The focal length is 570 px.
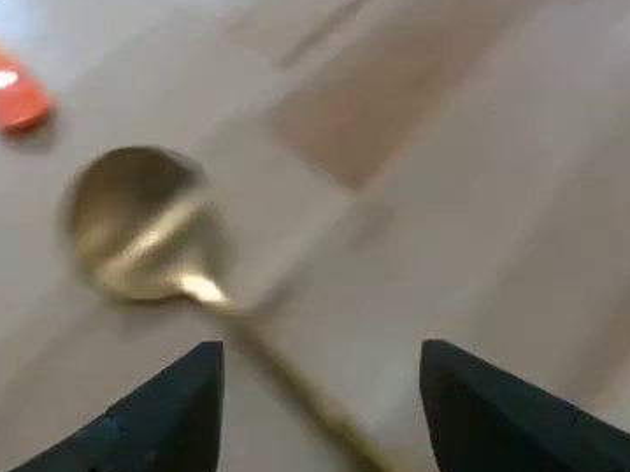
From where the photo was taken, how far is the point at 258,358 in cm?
14.2

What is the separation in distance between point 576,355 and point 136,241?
4.76 inches

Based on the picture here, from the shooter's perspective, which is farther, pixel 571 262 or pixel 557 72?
pixel 557 72

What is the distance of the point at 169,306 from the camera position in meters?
0.145

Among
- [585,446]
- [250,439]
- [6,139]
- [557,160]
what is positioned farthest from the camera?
[557,160]

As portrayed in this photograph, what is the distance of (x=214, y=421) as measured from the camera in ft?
0.303

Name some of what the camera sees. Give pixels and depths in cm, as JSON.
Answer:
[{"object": "gold spoon", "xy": [141, 241], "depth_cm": 15.0}]

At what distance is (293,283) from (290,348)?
0.018m

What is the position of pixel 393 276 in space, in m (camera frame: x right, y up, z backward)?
(0.021, -0.011, -0.157)

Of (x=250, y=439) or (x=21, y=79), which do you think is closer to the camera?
(x=250, y=439)

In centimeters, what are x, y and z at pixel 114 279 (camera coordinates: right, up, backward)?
(-5.3, -1.2, -14.6)

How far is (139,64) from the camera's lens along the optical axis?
0.586ft

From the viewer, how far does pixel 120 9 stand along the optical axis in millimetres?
188

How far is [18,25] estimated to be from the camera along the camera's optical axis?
0.180m

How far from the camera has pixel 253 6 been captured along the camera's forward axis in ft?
0.641

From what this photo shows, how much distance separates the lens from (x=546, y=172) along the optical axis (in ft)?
0.586

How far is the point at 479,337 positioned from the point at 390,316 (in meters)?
0.024

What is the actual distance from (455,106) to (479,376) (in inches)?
4.63
